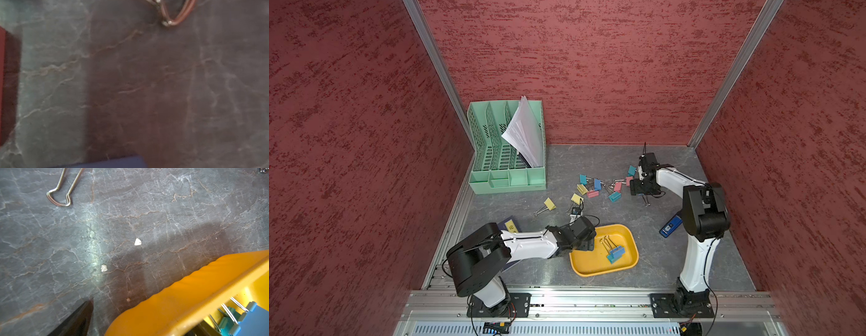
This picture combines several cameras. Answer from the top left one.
**Question:** Find out if the point at (x=196, y=144) is farther than 10 inches from the camera
**Answer:** no

**Question:** i need the depth for the point at (x=251, y=158)
**Answer:** approx. 5 inches

**Question:** Report the depth value at the point at (x=75, y=53).
**Answer:** approx. 4 inches

**Question:** Estimate how far from the lens the point at (x=8, y=97) is.
**Answer:** approx. 3 inches

**Question:** Give me the range from the camera to the point at (x=259, y=40).
**Answer:** approx. 5 inches

**Question:** Where along the depth axis is the point at (x=259, y=159), counting from the camera?
**Answer:** approx. 5 inches

**Question:** Not the pixel distance, the real one: how far is the point at (x=8, y=97) from the point at (x=251, y=158)?
**Answer:** approx. 5 inches

**Question:** How far is the point at (x=133, y=58) from the point at (x=75, y=53)?
**Answer:** approx. 1 inch

